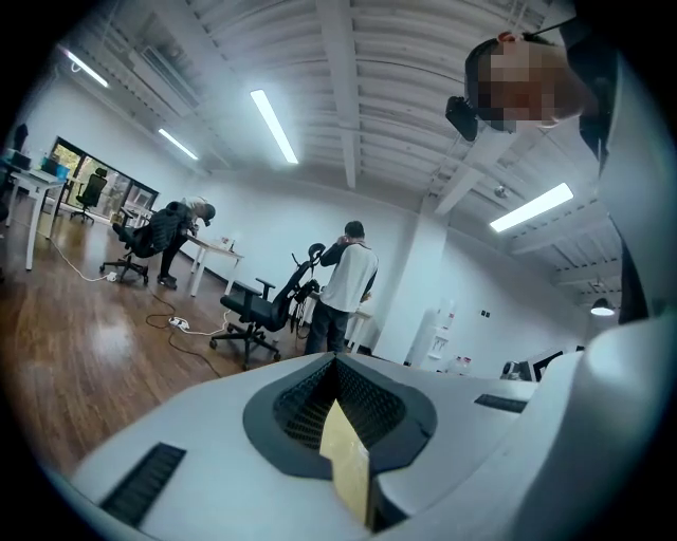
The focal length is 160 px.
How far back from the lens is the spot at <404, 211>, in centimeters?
Estimated at 256.8 cm.
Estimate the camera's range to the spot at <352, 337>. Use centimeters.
245.8 cm.
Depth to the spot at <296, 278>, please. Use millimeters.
Depth: 1269 mm.
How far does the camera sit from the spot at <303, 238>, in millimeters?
Roughly 2782 mm from the viewpoint.
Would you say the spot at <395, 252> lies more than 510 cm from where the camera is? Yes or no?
no
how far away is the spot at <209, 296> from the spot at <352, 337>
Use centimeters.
Approximately 233.9 cm.
